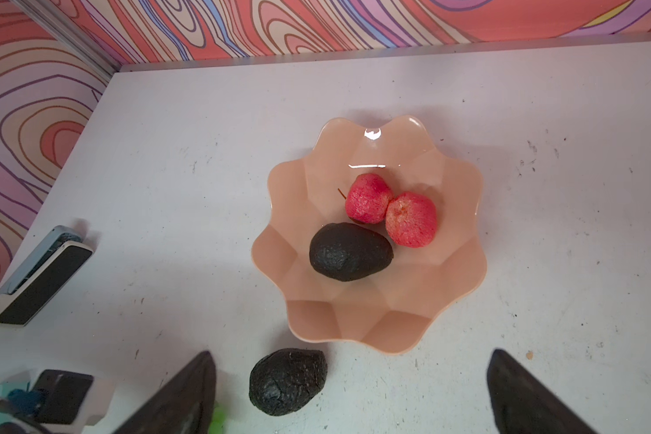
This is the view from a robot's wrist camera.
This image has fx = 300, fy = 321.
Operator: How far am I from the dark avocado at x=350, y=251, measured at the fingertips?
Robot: 223 mm
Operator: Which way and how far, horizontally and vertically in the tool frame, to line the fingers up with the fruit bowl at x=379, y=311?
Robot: 35 mm right and 153 mm down
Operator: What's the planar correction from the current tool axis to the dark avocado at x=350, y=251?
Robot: 5 mm right and 103 mm down
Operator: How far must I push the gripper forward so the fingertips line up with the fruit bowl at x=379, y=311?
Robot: 165 mm
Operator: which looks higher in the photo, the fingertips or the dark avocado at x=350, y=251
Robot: the dark avocado at x=350, y=251
